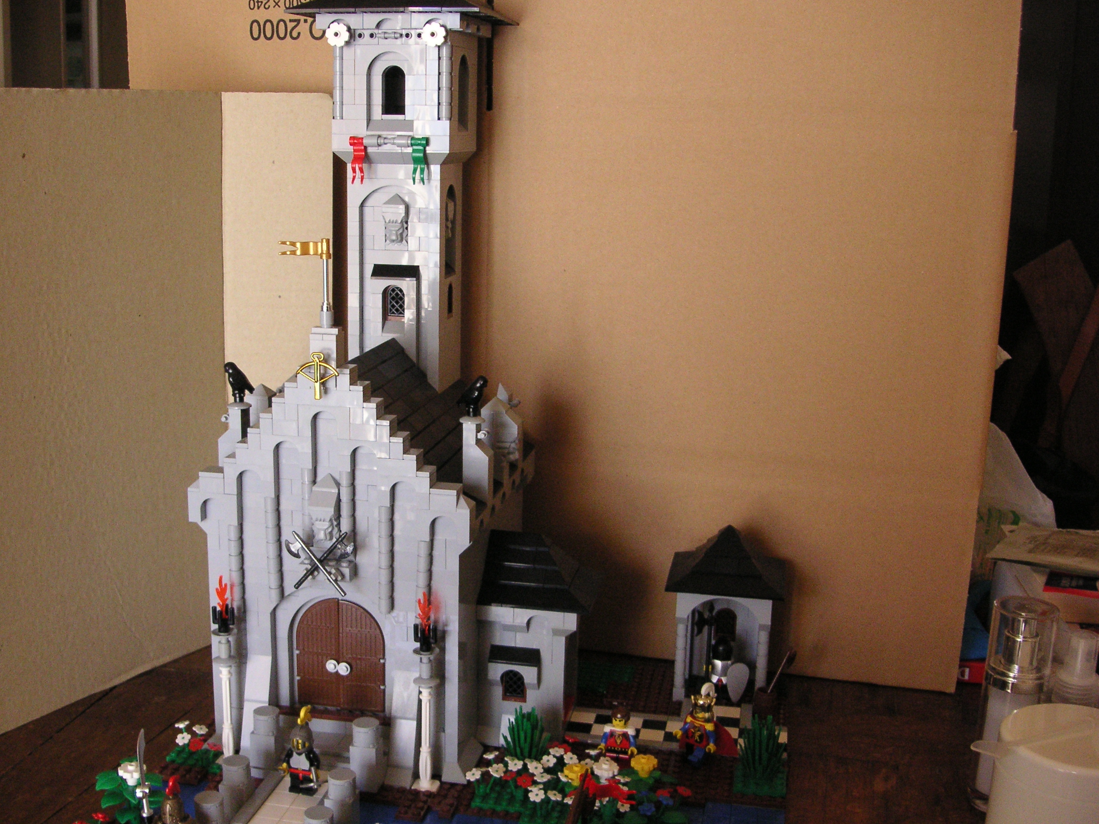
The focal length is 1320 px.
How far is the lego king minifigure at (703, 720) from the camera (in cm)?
82.7
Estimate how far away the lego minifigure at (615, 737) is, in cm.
81.8
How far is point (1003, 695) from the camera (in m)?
0.798
